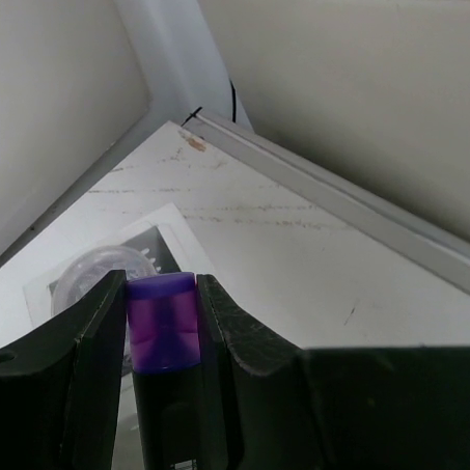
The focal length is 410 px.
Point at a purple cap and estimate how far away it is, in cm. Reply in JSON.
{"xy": [162, 313], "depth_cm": 13.4}
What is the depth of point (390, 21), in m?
0.260
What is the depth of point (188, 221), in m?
0.404
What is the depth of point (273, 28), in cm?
35.9
